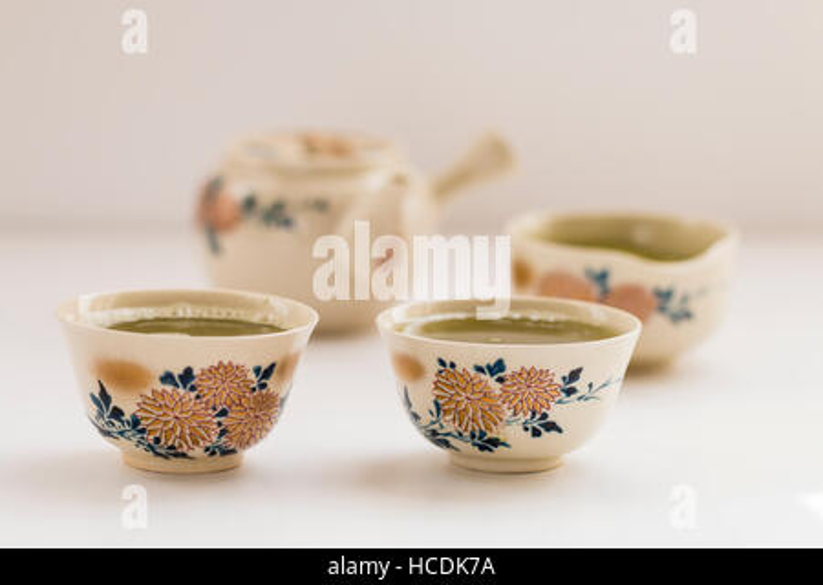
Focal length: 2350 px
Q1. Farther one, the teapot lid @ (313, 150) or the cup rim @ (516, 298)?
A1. The teapot lid.

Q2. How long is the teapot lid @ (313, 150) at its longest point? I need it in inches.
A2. 3.0 in.

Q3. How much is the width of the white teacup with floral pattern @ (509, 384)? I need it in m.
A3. 0.076 m.

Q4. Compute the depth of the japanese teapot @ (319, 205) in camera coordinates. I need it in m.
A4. 1.014 m.

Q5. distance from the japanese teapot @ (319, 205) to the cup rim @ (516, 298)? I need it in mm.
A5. 184 mm.

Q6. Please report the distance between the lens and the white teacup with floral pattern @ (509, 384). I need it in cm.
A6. 79.8 cm.

